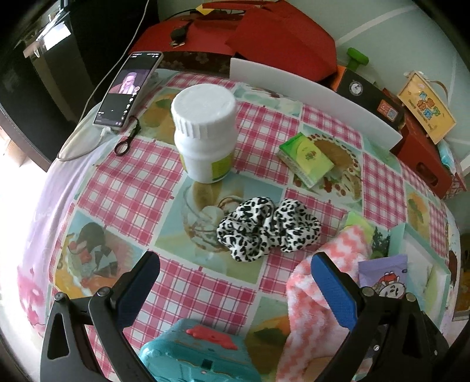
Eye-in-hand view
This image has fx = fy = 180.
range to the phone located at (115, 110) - 215 millimetres
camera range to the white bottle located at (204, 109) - 115 millimetres
